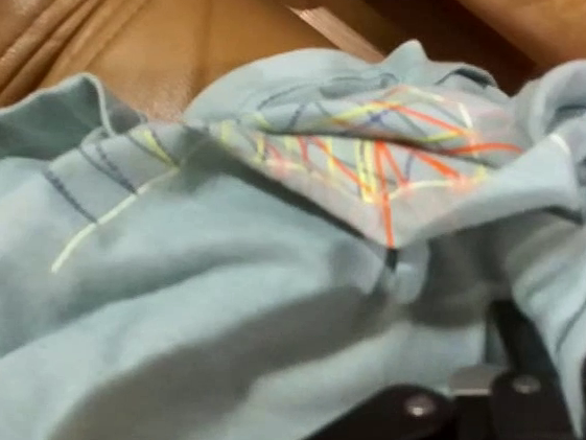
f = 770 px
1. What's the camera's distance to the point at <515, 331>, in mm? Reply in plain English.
Relative to the camera, the point at <515, 331> sits at a depth of 145mm.
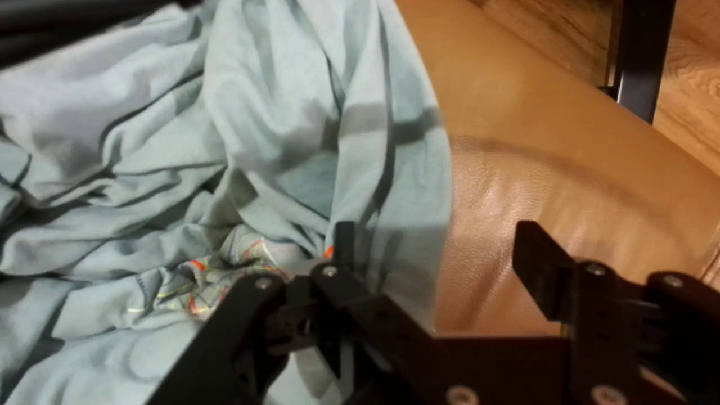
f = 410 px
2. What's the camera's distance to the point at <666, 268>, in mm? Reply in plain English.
Relative to the camera, the point at <666, 268> sits at a depth of 319mm.
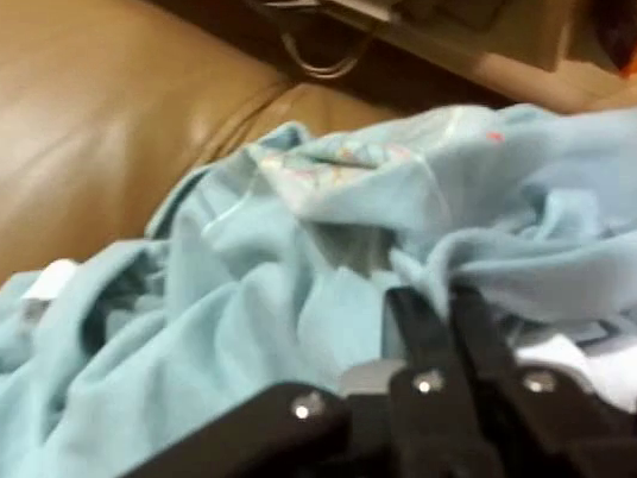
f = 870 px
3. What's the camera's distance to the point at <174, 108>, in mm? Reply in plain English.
Relative to the camera, the point at <174, 108> sits at a depth of 426mm.
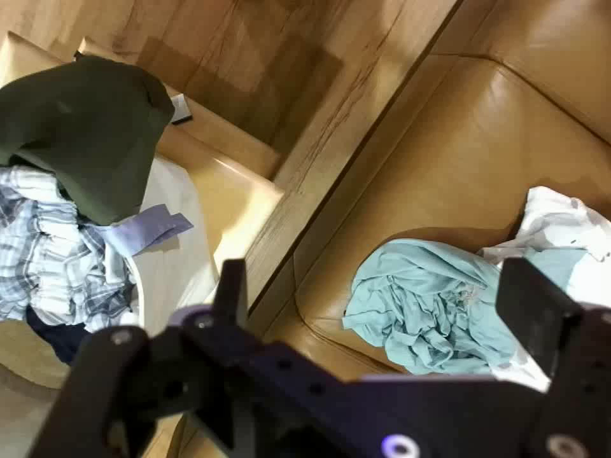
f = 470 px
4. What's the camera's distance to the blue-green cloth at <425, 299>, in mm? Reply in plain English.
Relative to the camera, the blue-green cloth at <425, 299> sits at a depth of 832mm.
